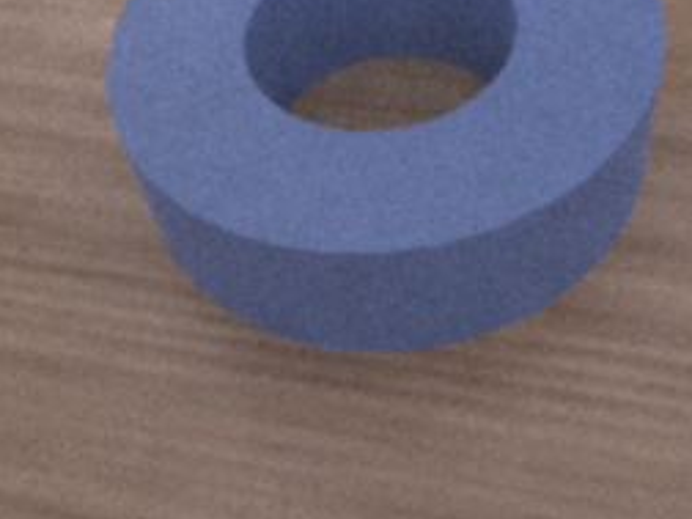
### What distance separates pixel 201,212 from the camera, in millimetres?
around 111 millimetres

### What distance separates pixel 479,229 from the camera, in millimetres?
around 105 millimetres

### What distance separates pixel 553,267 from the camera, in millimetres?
around 116 millimetres

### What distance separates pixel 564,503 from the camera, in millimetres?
around 107 millimetres

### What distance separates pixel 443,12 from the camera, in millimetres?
around 140 millimetres

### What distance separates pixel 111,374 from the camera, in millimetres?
around 123 millimetres

